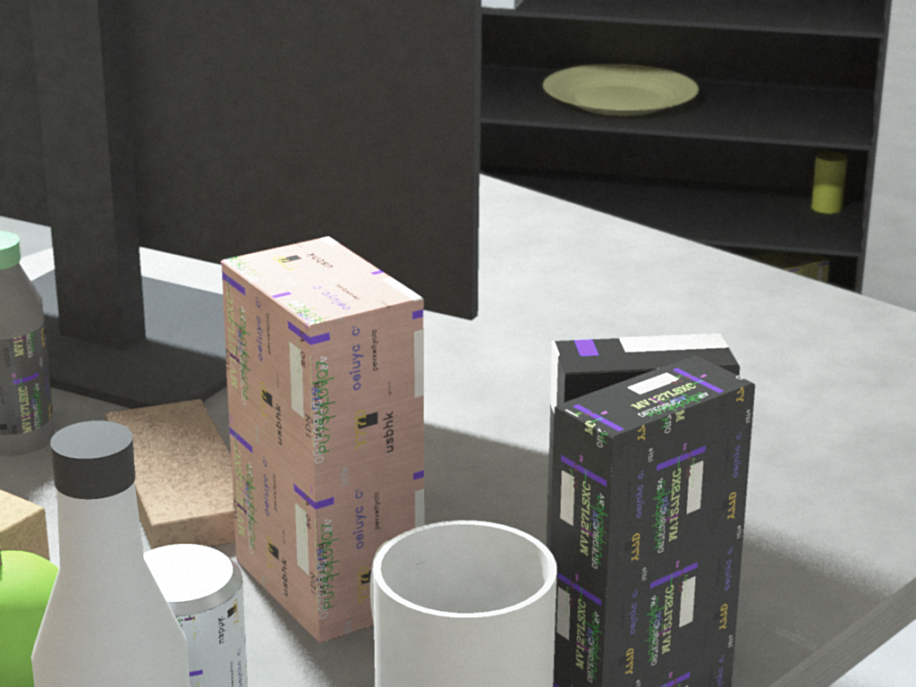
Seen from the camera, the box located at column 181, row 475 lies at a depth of 1.11 m.
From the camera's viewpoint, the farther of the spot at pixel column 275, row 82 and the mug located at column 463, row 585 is the spot at pixel column 275, row 82.
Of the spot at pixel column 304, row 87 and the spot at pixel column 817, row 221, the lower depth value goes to the spot at pixel column 304, row 87.
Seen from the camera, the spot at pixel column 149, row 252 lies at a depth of 1.48 m.
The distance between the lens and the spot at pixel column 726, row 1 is 2.70 m.
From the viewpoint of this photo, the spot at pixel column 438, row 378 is 1.27 m away.
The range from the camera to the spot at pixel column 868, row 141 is 2.63 m.
